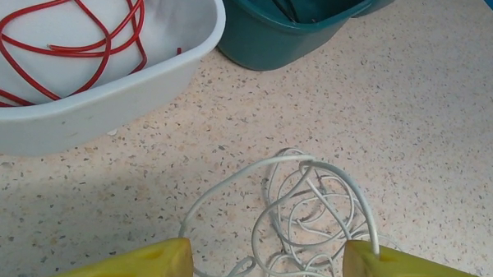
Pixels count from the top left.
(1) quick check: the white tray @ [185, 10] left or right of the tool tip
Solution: left
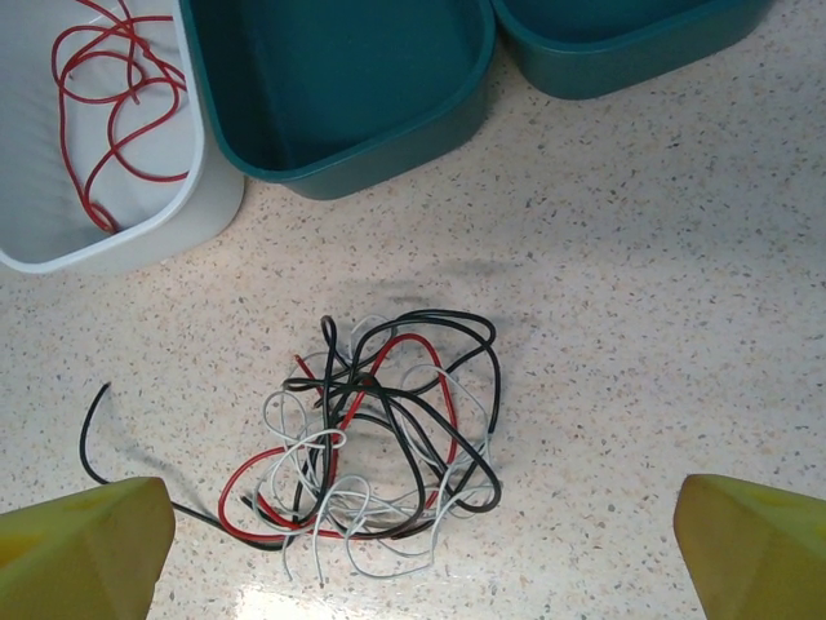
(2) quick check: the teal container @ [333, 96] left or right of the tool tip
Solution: left
